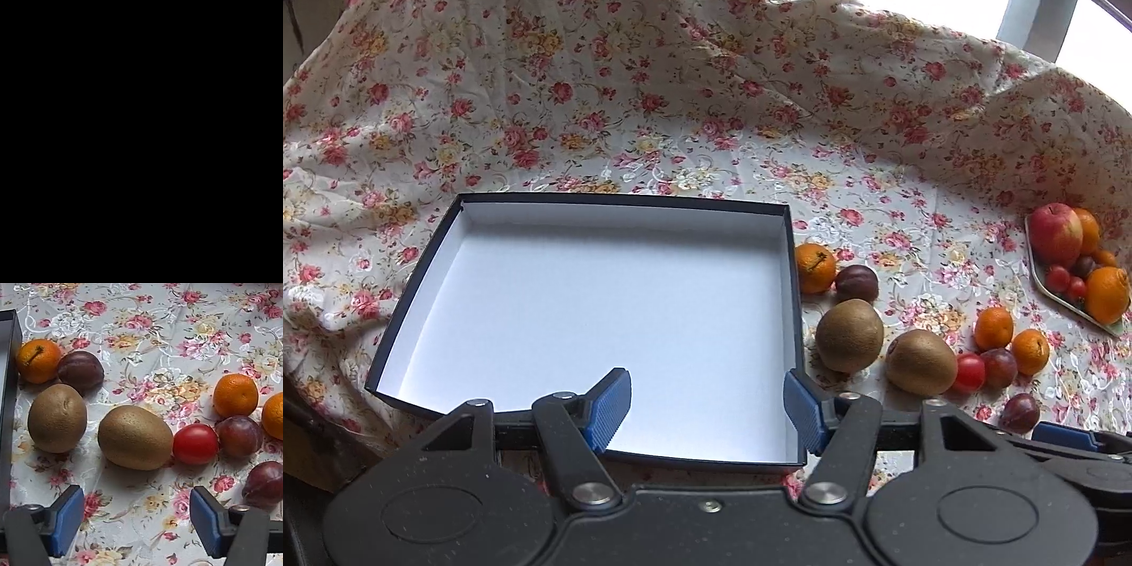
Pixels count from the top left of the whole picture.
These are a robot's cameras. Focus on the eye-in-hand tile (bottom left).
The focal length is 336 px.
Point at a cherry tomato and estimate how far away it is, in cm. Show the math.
Pixel: (195, 444)
Edges: (195, 423), (195, 465)
Span in the image = 465 - 423 = 42 px
Real span: about 3.3 cm
Distance from the camera = focal length * real span / span in the image = 336 * 3.3 / 42 = 26.4 cm
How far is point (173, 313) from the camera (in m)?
0.353
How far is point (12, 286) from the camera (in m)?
0.369
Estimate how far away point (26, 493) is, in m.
0.247
